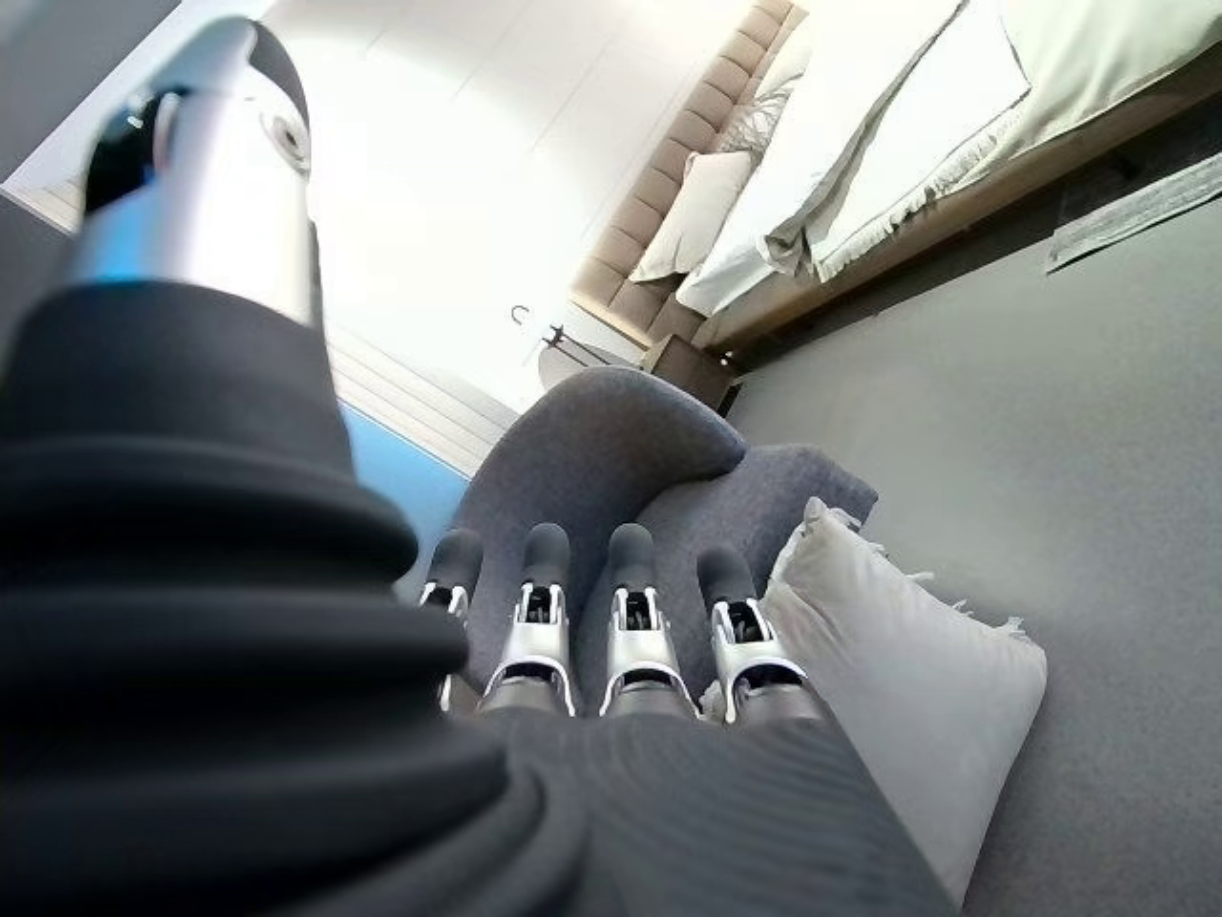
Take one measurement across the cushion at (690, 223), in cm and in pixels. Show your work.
True span ≈ 61.5 cm
Endpoints: (665, 275), (725, 154)
Apparent span = √((725 - 665)² + (275 - 154)²) = 135 px
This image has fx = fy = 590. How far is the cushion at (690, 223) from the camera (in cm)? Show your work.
Distance from the camera = focal length · true span / apparent span = 590 · 61.5 / 135 = 268.8 cm
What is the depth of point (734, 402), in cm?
254.7
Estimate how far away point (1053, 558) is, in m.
0.920
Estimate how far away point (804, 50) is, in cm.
289.4
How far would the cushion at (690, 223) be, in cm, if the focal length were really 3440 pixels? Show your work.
Distance from the camera = focal length · true span / apparent span = 3440 · 61.5 / 135 = 1567.1 cm
